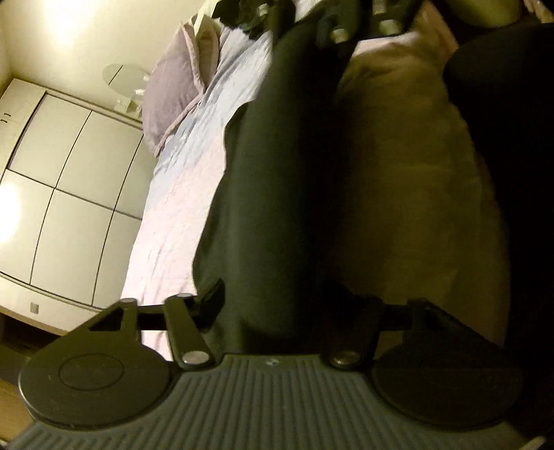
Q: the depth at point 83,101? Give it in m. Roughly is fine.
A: 1.8 meters.
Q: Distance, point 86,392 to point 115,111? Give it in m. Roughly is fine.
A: 2.7 meters.
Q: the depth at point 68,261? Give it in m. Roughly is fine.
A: 1.7 meters.
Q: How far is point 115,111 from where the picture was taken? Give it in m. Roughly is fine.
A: 2.0 meters.
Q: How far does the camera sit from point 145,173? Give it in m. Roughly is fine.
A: 2.2 meters.
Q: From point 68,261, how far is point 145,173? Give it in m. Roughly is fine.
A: 1.1 meters.
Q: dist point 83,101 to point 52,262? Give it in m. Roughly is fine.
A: 1.6 meters.
